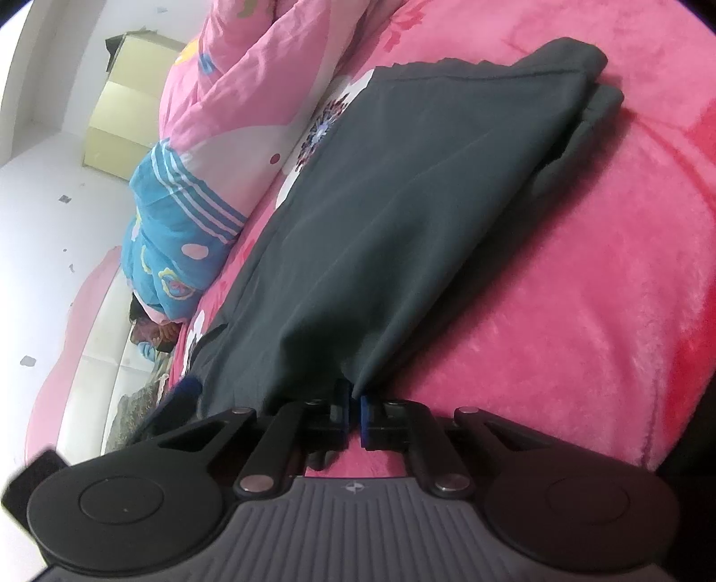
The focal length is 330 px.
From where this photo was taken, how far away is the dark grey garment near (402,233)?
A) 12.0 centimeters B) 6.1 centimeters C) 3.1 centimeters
A

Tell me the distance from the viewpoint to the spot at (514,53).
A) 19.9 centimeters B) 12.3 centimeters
B

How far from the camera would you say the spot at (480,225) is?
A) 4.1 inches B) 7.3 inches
A

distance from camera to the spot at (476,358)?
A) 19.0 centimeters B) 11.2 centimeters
B

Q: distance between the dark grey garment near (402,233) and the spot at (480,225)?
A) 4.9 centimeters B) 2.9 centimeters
B

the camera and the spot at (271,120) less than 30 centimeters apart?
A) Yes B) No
B

